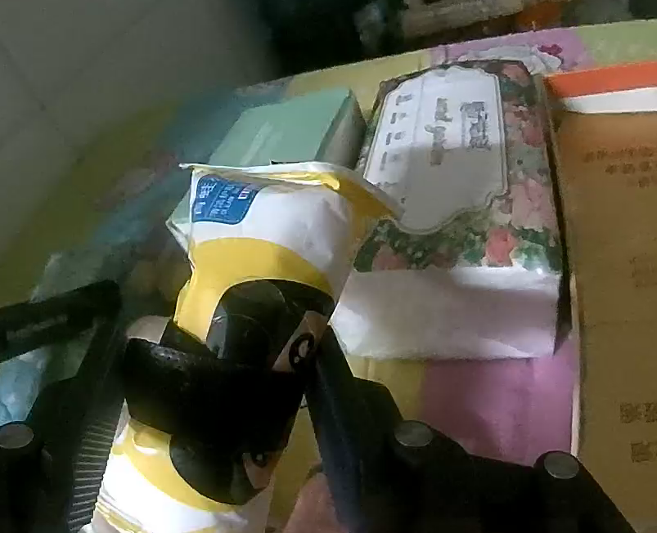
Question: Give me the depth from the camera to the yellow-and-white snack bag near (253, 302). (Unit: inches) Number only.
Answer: 4.0

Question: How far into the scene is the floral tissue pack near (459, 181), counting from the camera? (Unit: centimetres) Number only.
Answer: 17.3

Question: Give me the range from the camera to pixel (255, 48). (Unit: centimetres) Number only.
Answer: 92.5

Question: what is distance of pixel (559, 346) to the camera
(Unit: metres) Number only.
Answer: 0.177

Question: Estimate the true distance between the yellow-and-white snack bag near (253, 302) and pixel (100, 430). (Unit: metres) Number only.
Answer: 0.040

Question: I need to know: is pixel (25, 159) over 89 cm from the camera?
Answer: nope

